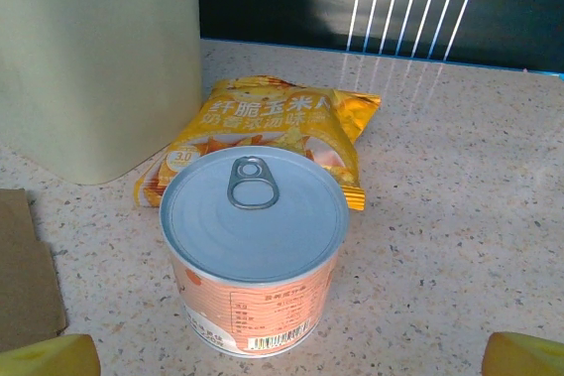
With pixel columns counted from the left edge, is the cardboard at pixel (5, 266)'s column minus the centre column positive or negative? Answer: negative
To slide the cardboard at pixel (5, 266) toward the centre of the photo, which side of it should I push, right or left? Answer: left
